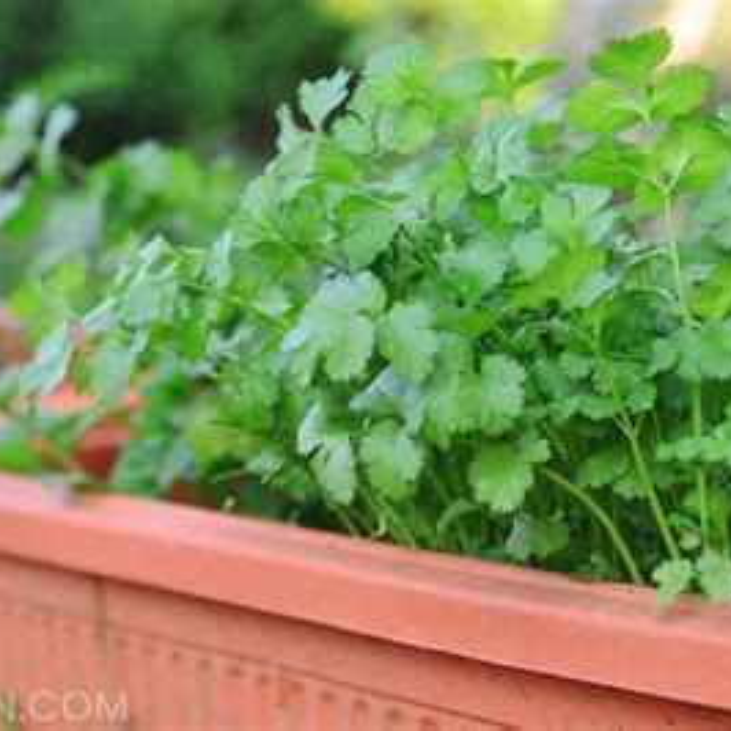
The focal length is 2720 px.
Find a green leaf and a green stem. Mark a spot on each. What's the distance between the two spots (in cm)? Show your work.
Green leaf: at (729, 441), depth ~ 102.9 cm
Green stem: at (696, 386), depth ~ 106.0 cm
Difference across the image ~ 2.2 cm
Depth difference = 106.0 - 102.9 = 3.1 cm
Distance = sqrt(difference across the image**2 + depth difference**2) = sqrt(2.2**2 + 3.1**2) = 3.8 cm
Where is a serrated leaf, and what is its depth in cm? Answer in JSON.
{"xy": [339, 328], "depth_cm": 105.0}
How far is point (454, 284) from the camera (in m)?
1.081
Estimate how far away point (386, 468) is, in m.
1.074
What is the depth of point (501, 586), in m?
1.079
